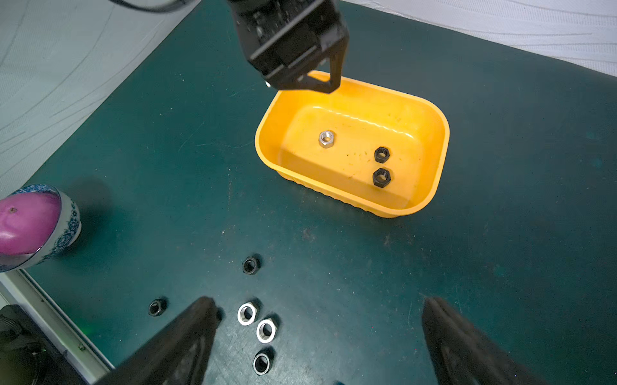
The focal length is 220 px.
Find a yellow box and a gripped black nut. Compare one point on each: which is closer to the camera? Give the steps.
Yellow box: pixel (373, 116), depth ≈ 36.3 cm
Gripped black nut: pixel (251, 262), depth ≈ 30.6 cm
Depths: 30.6 < 36.3
Answer: gripped black nut
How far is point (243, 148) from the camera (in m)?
0.382
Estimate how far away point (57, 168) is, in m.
0.398
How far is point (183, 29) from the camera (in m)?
0.521
